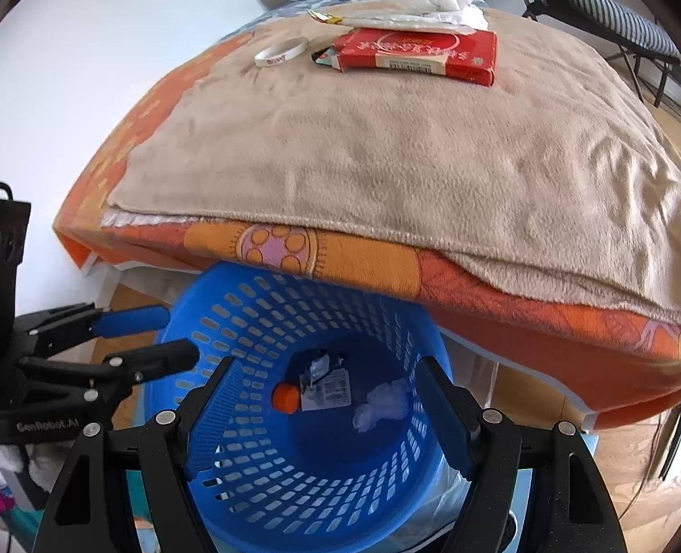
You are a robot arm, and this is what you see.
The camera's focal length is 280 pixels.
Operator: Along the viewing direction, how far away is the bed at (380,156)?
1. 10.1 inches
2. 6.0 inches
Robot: 2
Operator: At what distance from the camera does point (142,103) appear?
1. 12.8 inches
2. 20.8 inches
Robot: 2
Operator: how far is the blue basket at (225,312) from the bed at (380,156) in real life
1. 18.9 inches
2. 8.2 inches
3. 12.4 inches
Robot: 2
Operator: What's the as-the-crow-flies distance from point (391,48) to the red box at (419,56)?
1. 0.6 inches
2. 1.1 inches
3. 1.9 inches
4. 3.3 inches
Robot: 2
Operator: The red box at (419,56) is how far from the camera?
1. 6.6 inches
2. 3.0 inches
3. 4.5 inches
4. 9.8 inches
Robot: 1
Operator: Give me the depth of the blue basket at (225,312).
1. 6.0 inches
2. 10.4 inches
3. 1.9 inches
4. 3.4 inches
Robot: 2
